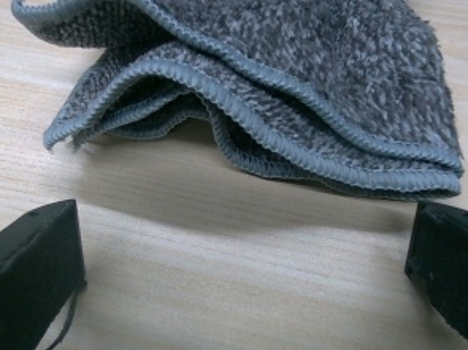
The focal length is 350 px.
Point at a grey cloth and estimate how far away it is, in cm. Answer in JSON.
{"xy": [291, 87], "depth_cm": 8.8}
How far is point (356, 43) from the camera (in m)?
0.11
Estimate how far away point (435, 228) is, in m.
0.08
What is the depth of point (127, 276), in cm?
9.8
